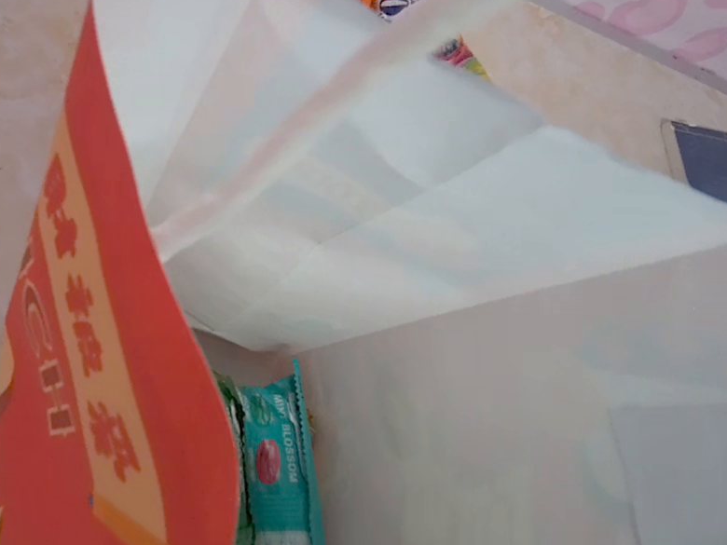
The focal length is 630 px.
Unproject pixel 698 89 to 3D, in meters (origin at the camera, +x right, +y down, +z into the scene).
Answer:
(0.304, -0.163, 0.698)

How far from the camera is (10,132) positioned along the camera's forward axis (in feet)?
1.064

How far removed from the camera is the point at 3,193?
0.313 meters

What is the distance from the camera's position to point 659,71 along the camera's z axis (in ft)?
2.208

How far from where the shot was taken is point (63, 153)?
10.2cm

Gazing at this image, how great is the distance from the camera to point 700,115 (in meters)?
0.685

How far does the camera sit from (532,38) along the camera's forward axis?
592 mm

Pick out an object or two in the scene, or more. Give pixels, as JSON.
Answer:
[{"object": "teal packet", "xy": [282, 492]}, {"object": "paper bag", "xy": [103, 398]}]

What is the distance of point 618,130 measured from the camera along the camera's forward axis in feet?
2.019

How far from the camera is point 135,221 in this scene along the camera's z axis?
0.273 feet
